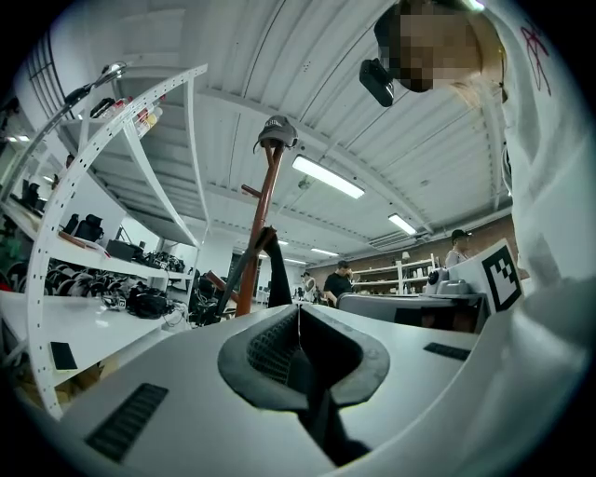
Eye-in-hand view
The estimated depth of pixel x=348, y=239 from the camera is 14 feet.
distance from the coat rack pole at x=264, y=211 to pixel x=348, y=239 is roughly 14 feet
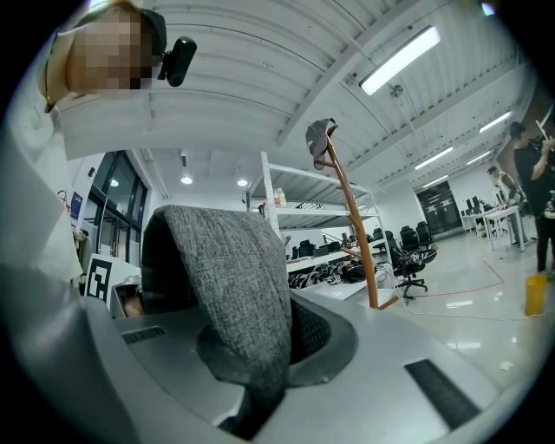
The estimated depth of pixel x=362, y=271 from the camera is 5 feet.
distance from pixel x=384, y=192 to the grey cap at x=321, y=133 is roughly 19 feet
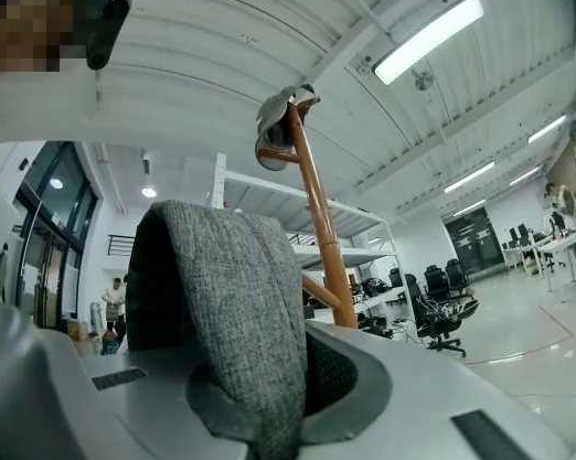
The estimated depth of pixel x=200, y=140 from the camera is 5 feet.
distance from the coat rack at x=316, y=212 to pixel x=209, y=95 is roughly 6 feet
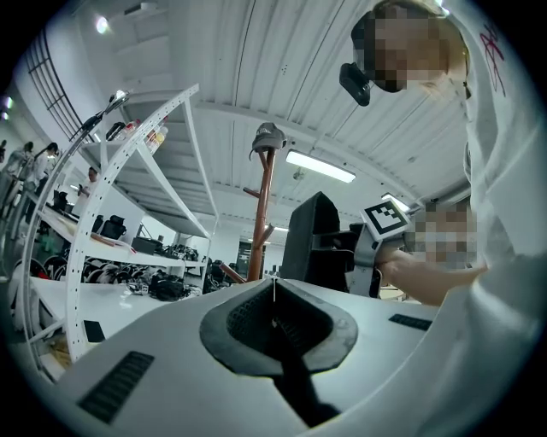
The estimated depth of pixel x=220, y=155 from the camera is 7 feet.
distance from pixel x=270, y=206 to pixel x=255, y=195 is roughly 11 feet
